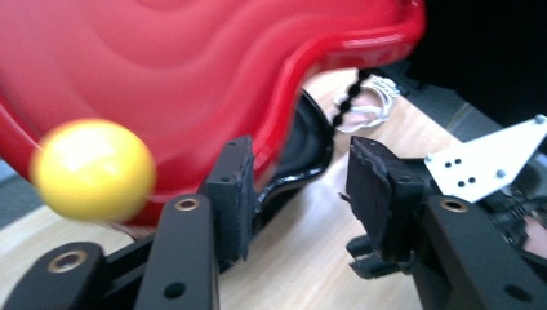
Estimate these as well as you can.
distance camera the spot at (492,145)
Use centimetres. ~20.9 centimeters.
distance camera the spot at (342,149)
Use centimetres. ~52.7 centimeters.
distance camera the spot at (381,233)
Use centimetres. ~8.1 centimeters.
